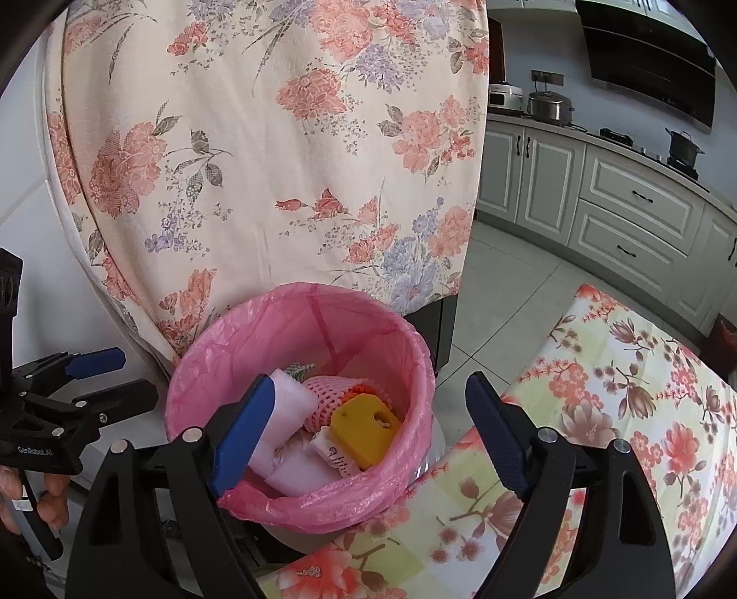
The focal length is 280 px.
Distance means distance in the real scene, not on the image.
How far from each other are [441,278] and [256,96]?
0.51m

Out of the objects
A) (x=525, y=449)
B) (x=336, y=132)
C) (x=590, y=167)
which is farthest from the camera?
(x=590, y=167)

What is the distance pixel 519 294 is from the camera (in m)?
1.26

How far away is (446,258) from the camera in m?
0.60

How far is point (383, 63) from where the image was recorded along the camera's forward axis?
0.30 meters

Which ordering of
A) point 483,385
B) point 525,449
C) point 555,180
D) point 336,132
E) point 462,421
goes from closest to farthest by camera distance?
point 525,449
point 483,385
point 336,132
point 462,421
point 555,180

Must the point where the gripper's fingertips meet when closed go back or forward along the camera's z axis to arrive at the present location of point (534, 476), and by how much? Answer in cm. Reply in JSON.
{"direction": "back", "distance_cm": 7.1}

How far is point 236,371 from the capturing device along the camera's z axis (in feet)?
1.00

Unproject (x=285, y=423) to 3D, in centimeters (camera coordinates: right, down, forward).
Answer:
(-8.4, 11.8, 25.6)

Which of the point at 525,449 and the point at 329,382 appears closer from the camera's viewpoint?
the point at 525,449

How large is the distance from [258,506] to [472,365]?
0.99 m

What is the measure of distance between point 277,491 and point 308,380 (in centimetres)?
13.3

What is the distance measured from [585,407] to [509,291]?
1.17 m

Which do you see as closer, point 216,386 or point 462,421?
point 216,386

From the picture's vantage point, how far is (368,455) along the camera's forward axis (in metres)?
0.21

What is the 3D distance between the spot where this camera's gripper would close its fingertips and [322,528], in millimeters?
116

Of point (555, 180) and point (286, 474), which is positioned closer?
point (286, 474)

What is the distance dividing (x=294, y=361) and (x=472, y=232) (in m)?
1.69

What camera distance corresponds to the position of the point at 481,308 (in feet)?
4.02

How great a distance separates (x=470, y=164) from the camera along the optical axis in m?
0.50

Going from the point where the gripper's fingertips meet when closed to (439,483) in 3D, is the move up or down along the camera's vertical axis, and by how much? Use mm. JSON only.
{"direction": "down", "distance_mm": 117}

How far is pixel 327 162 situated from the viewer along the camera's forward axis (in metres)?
0.33

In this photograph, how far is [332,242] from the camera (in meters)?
0.41

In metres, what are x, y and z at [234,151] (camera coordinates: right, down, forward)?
(-0.156, -0.176, 0.265)

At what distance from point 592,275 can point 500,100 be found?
48.84 inches

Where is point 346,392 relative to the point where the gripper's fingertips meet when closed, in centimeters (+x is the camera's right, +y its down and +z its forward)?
(-2.5, 5.1, 14.5)

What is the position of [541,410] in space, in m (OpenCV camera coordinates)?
(0.173, 0.108, 0.237)
